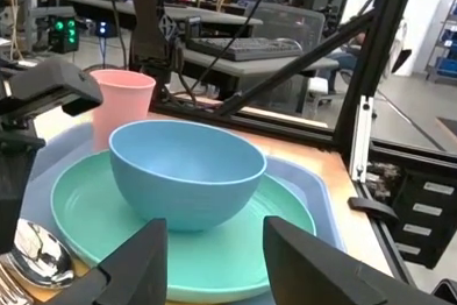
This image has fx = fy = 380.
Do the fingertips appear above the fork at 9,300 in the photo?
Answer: Yes.
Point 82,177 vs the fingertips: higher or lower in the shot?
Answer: Point 82,177 is higher in the shot.
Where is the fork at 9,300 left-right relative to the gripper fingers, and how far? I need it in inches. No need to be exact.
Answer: Laterally, the fork at 9,300 lies away from the gripper tips by 5 in left.
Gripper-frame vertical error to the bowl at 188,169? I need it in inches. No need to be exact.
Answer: The gripper's vertical error to the bowl at 188,169, expressed in its own frame, is 4 in down.
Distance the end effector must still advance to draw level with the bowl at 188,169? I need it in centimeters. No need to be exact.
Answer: The approach-axis offset between the TCP and the bowl at 188,169 is 30 cm.
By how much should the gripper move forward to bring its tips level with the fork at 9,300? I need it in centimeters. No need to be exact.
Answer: Along where the gripper points, the separation between its tips and the fork at 9,300 is 11 cm.
